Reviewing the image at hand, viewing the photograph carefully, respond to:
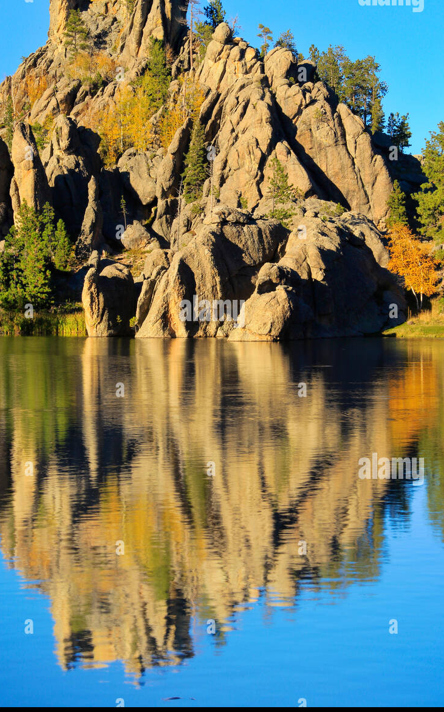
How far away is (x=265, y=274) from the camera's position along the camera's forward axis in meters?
64.0

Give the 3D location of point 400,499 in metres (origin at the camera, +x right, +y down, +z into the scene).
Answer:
(2.98, 2.40, 13.64)

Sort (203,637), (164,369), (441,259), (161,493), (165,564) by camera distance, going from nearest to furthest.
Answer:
(203,637), (165,564), (161,493), (164,369), (441,259)

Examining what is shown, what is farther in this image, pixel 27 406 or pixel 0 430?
pixel 27 406

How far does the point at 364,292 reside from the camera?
7269cm

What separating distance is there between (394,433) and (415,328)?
52.8m

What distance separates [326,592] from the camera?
9.11 metres

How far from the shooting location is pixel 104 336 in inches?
2917

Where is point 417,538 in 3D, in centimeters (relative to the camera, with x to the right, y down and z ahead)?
(270, 252, 1131)

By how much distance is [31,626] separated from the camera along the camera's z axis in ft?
27.1

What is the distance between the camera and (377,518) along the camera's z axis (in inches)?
489

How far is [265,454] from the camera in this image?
674 inches

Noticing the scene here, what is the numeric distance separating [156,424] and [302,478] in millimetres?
7439

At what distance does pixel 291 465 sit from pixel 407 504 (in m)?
3.07

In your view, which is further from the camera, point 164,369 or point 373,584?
point 164,369

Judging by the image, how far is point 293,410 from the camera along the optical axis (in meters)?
24.1

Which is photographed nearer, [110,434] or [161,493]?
[161,493]

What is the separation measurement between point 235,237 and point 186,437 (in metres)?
53.8

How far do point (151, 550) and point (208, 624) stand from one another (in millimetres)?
2459

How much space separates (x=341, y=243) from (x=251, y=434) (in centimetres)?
5545

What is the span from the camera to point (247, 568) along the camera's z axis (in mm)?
9925

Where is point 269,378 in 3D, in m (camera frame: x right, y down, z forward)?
(2.01, 0.94, 34.12)
